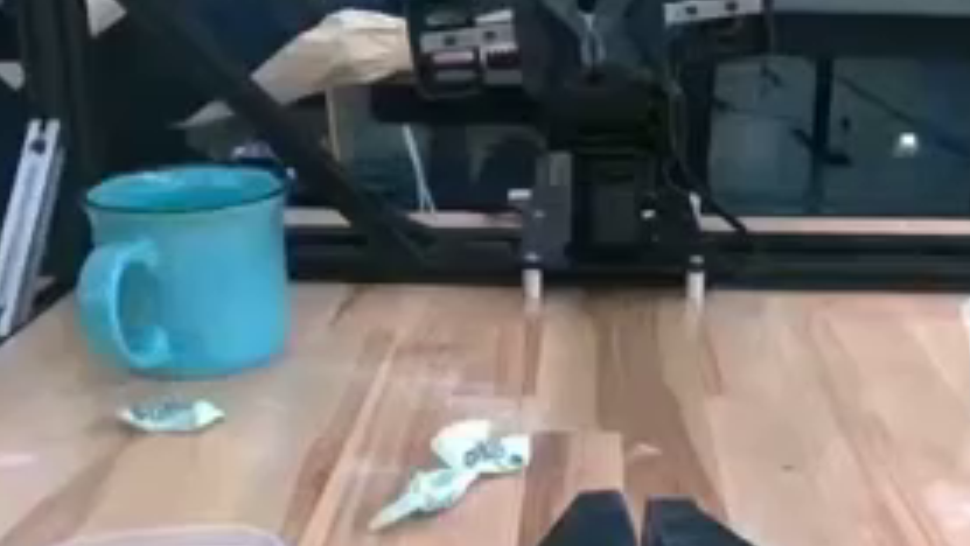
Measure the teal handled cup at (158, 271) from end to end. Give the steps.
True size ~ 10.8 cm
Opposite edges: (85, 271), (285, 271)
Size in the image = 285 - 85 = 200 px
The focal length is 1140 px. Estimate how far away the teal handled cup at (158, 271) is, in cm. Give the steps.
Depth = focal length * true size / size in the image = 1140 * 10.8 / 200 = 61.6 cm
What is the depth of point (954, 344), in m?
0.67
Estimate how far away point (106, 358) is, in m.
0.64
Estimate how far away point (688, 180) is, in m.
0.76
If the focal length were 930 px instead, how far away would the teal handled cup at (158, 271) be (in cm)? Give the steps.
Depth = focal length * true size / size in the image = 930 * 10.8 / 200 = 50.2 cm
